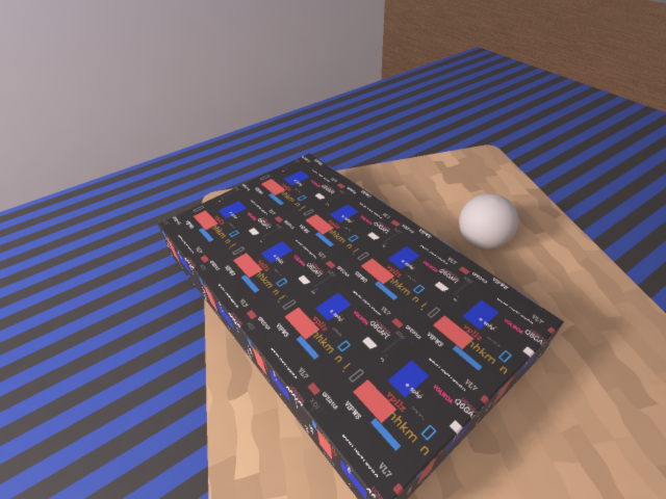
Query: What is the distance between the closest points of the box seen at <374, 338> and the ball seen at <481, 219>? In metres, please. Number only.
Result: 0.04
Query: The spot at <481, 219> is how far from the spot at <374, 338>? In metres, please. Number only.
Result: 0.13
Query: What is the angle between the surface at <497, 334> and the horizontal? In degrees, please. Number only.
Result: 0
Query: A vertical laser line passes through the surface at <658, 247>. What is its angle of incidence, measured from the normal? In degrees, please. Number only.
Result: 0
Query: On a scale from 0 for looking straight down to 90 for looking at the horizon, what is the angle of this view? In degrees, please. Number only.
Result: 45
